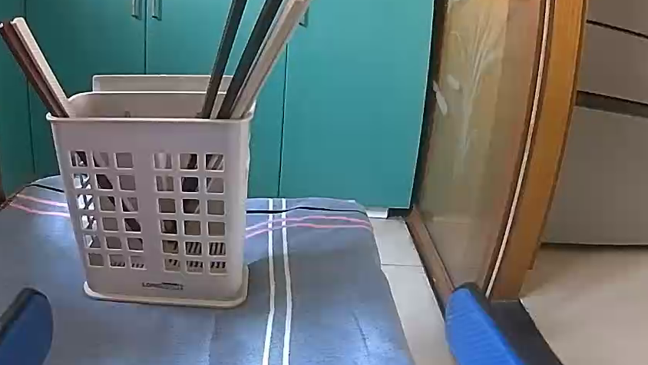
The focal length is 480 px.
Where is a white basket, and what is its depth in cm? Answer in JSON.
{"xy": [154, 178], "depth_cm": 32.0}
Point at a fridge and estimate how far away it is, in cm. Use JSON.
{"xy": [641, 206], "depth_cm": 113.6}
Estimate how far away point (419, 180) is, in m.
1.398
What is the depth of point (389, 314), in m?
0.317
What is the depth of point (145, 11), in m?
1.309
